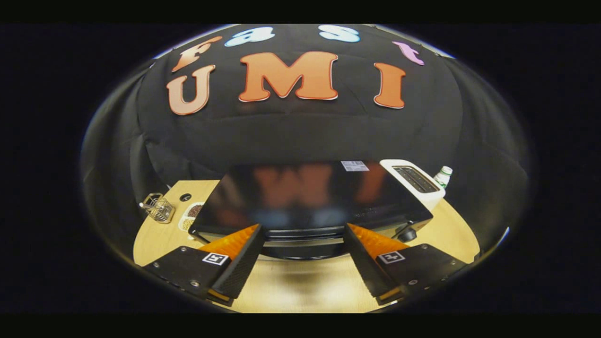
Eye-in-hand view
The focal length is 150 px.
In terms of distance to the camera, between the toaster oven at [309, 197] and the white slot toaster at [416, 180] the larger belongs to the white slot toaster.
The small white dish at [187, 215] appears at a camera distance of 0.40 m.
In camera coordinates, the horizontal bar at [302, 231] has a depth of 0.17 m.
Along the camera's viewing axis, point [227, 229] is 0.17 m out.
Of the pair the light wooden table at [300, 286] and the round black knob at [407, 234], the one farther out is the light wooden table.
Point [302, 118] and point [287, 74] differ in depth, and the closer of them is point [287, 74].
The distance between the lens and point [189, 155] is 0.59 m.
